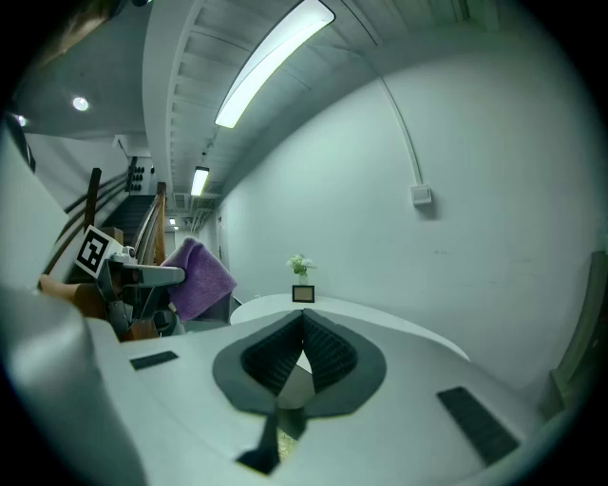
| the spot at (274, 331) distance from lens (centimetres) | 7.7 |
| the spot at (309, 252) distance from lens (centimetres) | 108.4 |
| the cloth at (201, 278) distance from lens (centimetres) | 20.6 |
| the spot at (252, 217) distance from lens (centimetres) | 177.3 |
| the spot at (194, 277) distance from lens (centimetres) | 20.0 |
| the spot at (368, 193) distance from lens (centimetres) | 73.2 |
